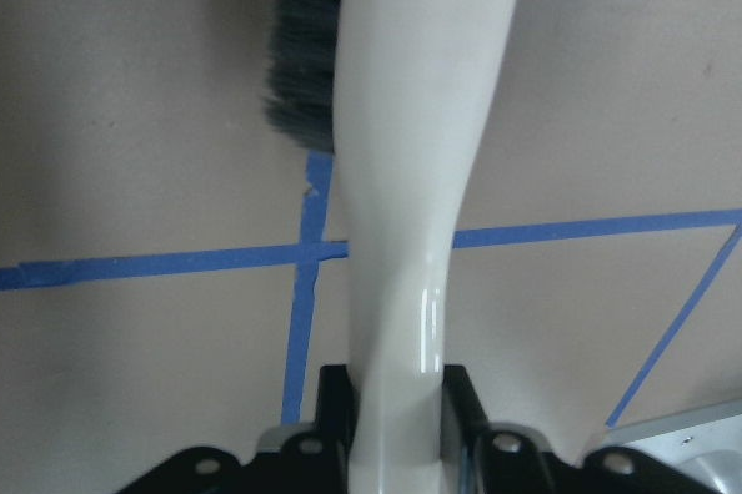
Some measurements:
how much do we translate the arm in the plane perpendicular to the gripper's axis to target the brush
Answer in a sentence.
To point right at the brush, I need to shift 0.1 inches to the left and 3.5 inches up.
